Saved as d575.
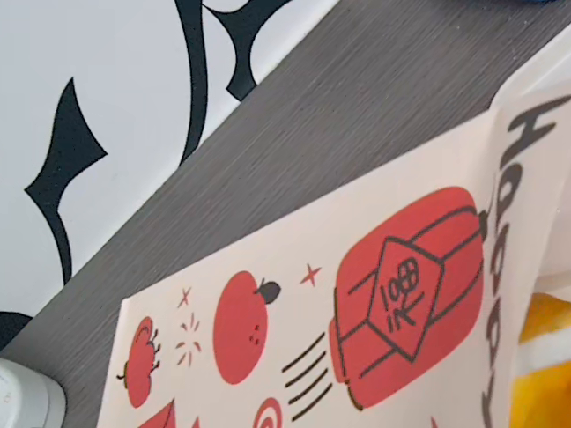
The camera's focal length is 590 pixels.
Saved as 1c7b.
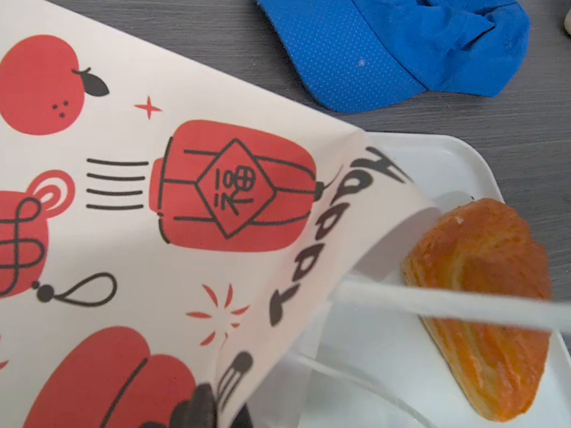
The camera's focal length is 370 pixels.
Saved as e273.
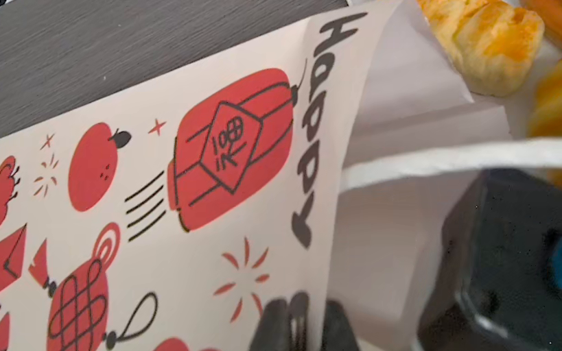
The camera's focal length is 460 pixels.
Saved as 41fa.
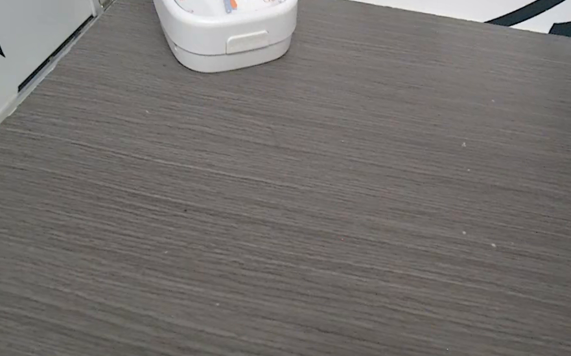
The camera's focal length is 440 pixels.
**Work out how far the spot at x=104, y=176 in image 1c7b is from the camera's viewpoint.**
That's 14.6 centimetres.

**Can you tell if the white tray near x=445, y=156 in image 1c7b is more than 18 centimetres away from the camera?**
Yep

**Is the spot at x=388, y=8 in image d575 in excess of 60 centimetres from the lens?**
Nope

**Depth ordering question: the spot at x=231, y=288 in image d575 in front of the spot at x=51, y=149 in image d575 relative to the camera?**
Yep

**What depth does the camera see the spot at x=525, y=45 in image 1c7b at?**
40.7 centimetres, roughly.

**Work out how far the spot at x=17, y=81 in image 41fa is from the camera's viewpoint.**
It's about 36.0 centimetres away.

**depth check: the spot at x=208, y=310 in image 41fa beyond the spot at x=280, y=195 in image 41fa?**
Nope

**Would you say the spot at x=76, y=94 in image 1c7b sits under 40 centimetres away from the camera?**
Yep

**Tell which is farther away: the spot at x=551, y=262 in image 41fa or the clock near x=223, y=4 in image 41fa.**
The clock near x=223, y=4 in image 41fa, by depth.

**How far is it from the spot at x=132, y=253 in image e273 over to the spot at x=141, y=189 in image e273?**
Straight line: 2.2 centimetres.

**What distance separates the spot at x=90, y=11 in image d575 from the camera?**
I'd estimate 49.2 centimetres.

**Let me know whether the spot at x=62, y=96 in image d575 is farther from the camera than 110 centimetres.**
Nope

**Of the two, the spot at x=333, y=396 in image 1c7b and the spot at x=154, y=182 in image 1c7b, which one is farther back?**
The spot at x=333, y=396 in image 1c7b is further away.

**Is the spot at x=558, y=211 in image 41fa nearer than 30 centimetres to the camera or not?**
Yep

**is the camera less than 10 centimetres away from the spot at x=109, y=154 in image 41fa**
Nope

